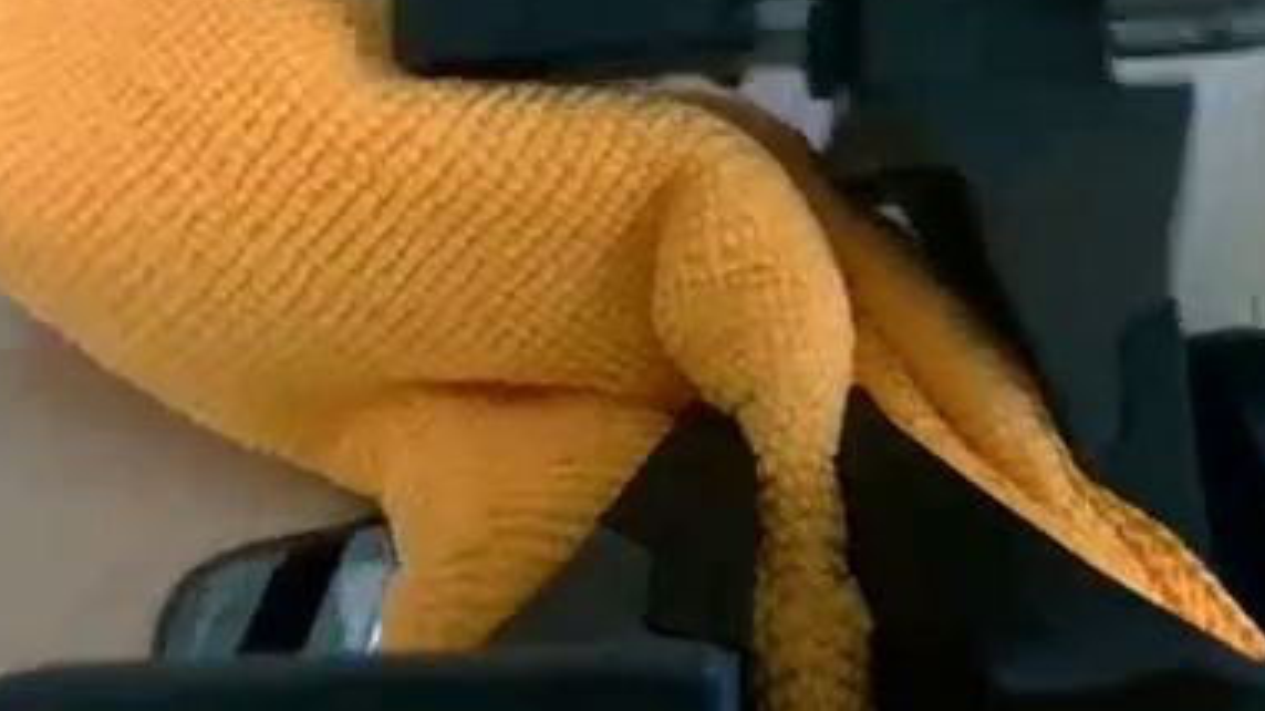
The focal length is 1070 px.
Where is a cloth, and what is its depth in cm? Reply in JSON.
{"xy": [373, 257], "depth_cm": 10.4}
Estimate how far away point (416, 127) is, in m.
0.103
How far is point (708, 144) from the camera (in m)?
0.105
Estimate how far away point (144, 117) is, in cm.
10.2
